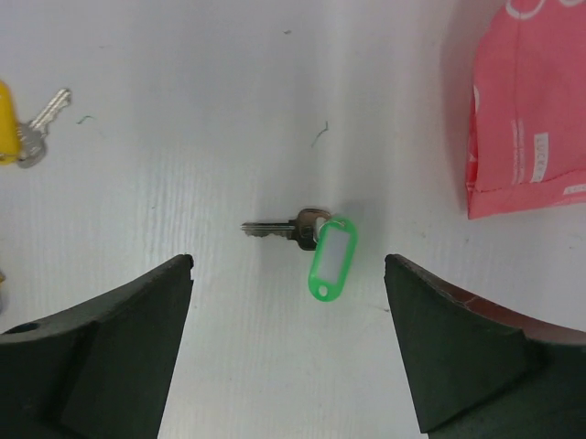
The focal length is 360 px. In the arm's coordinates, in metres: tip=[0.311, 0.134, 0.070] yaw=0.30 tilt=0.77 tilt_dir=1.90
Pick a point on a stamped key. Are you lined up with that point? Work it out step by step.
Stamped key: pixel (299, 229)
Spot straight below the gripper: (292, 237)
Offset right in the picture ≈ 0.004 m
Offset up in the picture ≈ 0.005 m
Picture right, in the arm's axes = (cos(yaw), sin(yaw)) = (cos(0.30), sin(0.30)) = (0.955, 0.296)
Picture up, in the arm's axes = (-sin(yaw), cos(yaw)) = (-0.296, 0.955)
Move = offset right · picture right + offset up · picture up = 0.004 · (0.955, 0.296) + 0.005 · (-0.296, 0.955) = (0.002, 0.006) m
New position = tip + move = (0.311, 0.134) + (0.002, 0.006) = (0.313, 0.140) m
Length of the move = √(0.002² + 0.006²) = 0.006 m
Lined up (within 0.02 m)? 0.006 < 0.02, so yes
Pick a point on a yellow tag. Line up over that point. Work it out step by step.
Yellow tag: pixel (9, 125)
Spot straight below the gripper: (292, 237)
Offset right in the picture ≈ -0.161 m
Offset up in the picture ≈ 0.064 m
Picture right, in the arm's axes = (cos(yaw), sin(yaw)) = (cos(0.30), sin(0.30)) = (0.955, 0.296)
Picture up, in the arm's axes = (-sin(yaw), cos(yaw)) = (-0.296, 0.955)
Move = offset right · picture right + offset up · picture up = -0.161 · (0.955, 0.296) + 0.064 · (-0.296, 0.955) = (-0.173, 0.013) m
New position = tip + move = (0.311, 0.134) + (-0.173, 0.013) = (0.138, 0.147) m
Length of the move = √((-0.173)² + 0.013²) = 0.173 m
Already lined up (within 0.02 m)? 0.173 ≥ 0.02, so no
